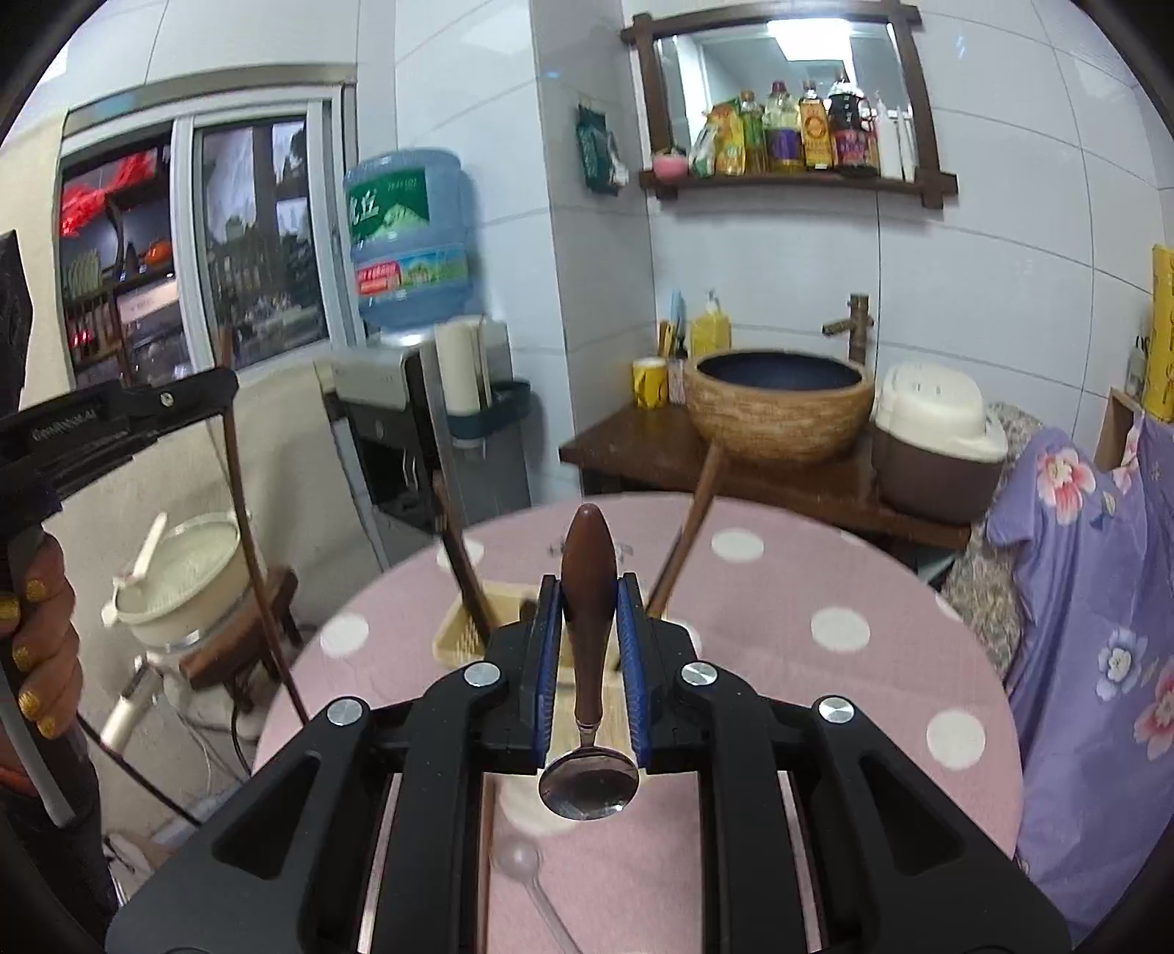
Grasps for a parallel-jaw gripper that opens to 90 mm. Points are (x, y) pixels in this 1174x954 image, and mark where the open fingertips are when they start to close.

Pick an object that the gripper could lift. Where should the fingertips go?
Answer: [[638, 530], [737, 478]]

